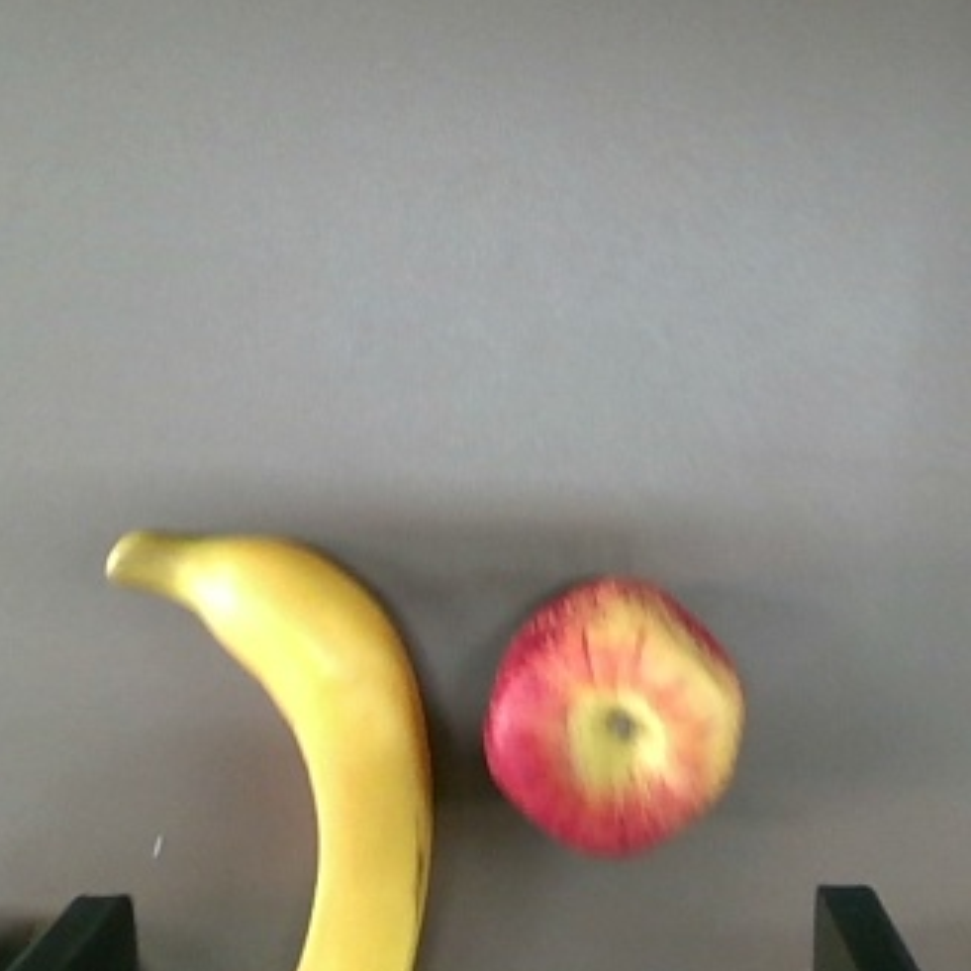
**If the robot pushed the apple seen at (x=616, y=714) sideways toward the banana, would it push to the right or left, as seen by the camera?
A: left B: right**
A: left

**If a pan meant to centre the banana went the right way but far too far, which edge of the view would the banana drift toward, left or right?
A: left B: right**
B: right

